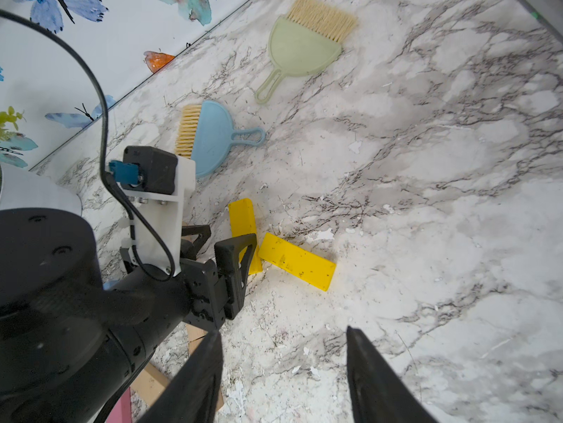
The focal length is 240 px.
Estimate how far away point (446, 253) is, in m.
0.236
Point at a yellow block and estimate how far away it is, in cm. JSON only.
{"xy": [314, 269], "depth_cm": 26.3}
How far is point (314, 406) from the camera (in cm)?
24.9
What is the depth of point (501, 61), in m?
0.254
